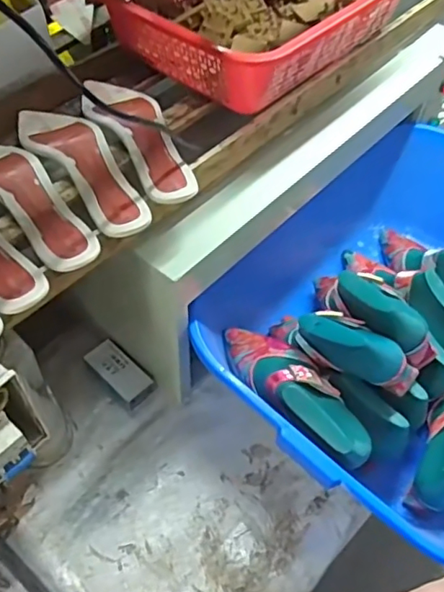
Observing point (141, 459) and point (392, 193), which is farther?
point (392, 193)

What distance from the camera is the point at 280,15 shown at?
0.81 metres

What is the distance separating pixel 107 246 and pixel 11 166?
137 millimetres

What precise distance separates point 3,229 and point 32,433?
209 mm

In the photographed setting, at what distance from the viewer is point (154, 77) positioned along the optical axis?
2.369ft

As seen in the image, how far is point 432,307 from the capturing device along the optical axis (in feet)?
2.66

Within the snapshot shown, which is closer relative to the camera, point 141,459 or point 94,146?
point 94,146

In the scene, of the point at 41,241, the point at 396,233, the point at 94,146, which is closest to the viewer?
the point at 41,241

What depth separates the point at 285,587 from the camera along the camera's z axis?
663mm

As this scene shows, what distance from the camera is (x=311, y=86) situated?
732 millimetres

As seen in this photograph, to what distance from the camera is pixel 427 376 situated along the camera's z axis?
30.13 inches

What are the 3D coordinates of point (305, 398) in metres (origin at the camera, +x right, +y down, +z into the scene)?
(0.095, 0.117, 0.639)

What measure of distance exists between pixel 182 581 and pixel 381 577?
2.560 ft

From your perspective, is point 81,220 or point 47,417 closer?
point 81,220

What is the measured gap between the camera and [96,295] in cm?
79.9

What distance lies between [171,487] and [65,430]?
0.16m

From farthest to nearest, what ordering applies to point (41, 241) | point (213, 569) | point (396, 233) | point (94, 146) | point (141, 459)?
point (396, 233) → point (141, 459) → point (213, 569) → point (94, 146) → point (41, 241)

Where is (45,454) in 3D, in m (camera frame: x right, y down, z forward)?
(-0.232, 0.208, 0.725)

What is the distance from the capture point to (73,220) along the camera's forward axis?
56.0 centimetres

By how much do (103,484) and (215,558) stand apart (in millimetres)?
174

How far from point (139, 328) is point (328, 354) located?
257mm

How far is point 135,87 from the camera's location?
2.321ft

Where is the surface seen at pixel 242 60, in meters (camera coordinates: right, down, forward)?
(0.022, -0.249, 0.624)
